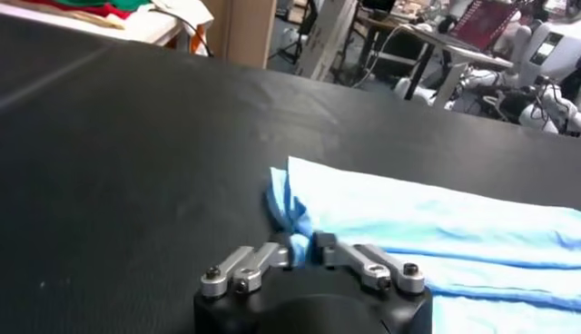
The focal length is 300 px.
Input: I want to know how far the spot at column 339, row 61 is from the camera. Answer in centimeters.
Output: 221.9
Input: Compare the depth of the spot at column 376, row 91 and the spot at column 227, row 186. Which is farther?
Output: spot at column 376, row 91
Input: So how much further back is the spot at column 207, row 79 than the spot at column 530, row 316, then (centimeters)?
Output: 20.6
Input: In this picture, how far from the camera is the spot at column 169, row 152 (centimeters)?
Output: 28.8
